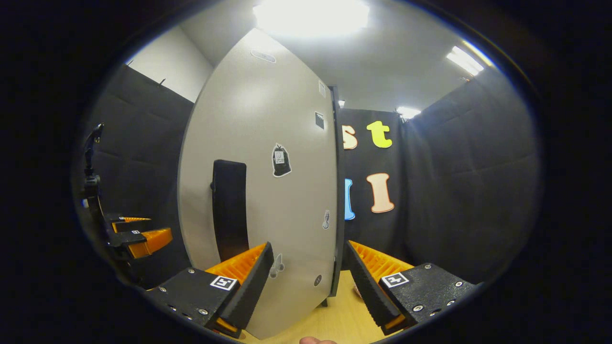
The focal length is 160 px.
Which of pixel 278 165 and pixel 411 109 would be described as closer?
pixel 278 165

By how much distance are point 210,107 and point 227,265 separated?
7.11 inches

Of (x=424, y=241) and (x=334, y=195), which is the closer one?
(x=334, y=195)

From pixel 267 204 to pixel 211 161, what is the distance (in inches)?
3.85

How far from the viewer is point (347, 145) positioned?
113.2cm

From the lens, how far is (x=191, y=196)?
0.114 meters

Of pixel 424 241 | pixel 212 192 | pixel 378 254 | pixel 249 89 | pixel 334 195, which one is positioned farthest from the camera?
pixel 424 241

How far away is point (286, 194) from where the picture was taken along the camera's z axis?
230 mm

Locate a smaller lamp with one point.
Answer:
(466, 57)

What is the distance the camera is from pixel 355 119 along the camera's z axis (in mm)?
1231

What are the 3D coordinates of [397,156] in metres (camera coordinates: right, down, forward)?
(0.707, -0.171, 1.036)

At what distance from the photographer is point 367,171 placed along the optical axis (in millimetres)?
1025

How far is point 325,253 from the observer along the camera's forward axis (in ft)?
1.042

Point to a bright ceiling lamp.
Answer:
(311, 14)

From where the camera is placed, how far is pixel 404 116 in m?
1.164

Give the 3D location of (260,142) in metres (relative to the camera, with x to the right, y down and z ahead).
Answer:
(-0.063, -0.051, 0.196)

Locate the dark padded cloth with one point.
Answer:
(468, 191)

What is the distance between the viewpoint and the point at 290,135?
9.90 inches

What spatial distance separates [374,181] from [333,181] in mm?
737

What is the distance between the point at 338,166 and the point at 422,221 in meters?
0.822
